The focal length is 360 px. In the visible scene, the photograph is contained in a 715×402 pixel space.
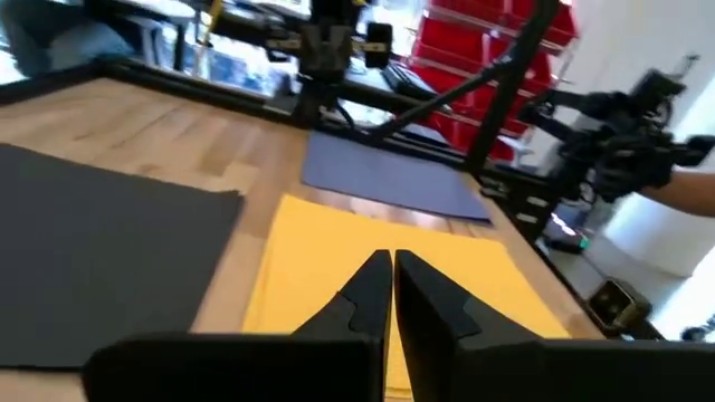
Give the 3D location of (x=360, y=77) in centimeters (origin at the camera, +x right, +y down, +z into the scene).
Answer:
(-0.2, -36.7, 103.9)

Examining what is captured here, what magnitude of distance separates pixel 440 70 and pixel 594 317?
2.53 meters

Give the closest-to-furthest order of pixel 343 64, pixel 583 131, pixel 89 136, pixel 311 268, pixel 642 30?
pixel 311 268 → pixel 89 136 → pixel 343 64 → pixel 583 131 → pixel 642 30

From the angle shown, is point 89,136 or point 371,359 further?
point 89,136

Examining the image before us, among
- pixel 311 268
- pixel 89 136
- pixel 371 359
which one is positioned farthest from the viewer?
pixel 89 136

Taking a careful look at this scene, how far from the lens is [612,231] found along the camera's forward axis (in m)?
2.91

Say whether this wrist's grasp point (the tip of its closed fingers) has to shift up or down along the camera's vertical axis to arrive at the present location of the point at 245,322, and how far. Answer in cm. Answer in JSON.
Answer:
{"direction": "down", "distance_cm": 7.1}

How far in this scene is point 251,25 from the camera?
0.98 meters

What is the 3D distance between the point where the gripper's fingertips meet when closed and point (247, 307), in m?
0.21

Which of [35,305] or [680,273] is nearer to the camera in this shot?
[35,305]

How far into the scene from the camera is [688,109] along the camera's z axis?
2.75m

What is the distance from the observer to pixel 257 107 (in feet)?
2.26

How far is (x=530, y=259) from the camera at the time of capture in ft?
1.66

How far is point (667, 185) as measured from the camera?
62.7 cm

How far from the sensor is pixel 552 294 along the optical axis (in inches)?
17.52

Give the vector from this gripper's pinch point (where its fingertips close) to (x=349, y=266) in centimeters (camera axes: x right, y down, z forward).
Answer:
(-2.3, 4.5, 26.8)

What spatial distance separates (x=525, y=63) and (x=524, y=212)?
0.32 m

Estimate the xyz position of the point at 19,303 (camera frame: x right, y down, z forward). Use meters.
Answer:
(-0.222, 0.064, 0.233)

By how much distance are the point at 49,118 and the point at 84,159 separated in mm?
121

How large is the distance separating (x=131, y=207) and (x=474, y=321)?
378 millimetres

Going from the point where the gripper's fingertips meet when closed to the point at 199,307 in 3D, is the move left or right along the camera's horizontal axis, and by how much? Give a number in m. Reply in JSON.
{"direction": "left", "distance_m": 0.132}

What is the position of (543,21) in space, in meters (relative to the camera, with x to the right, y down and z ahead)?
(0.327, -0.329, 0.643)

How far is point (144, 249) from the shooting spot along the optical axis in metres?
0.31

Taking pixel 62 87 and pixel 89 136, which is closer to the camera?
pixel 89 136

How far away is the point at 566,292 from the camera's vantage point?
45.8cm

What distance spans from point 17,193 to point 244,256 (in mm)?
206

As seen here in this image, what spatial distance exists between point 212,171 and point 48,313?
0.26 meters
